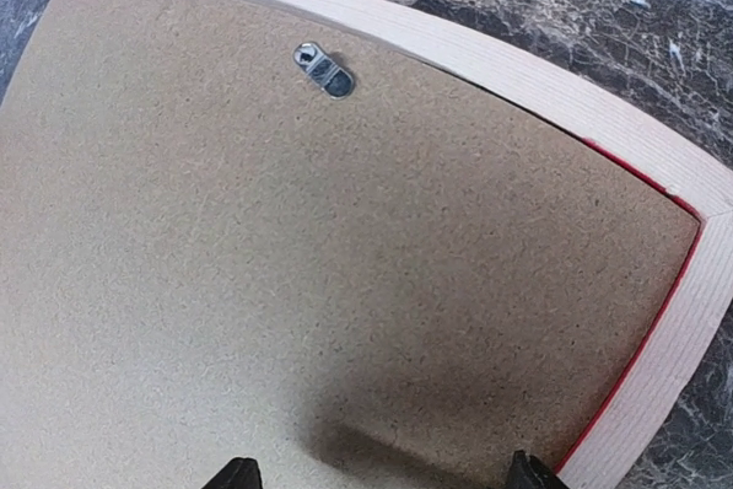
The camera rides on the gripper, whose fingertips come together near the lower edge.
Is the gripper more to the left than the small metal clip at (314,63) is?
Nope
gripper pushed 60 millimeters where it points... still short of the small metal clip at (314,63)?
Yep
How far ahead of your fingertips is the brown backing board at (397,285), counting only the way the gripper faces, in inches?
1.6 inches
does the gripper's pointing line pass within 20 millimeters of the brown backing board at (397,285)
Nope
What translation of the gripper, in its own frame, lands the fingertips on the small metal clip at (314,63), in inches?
Left by 0.9 inches, up by 3.7 inches and forward by 3.0 inches
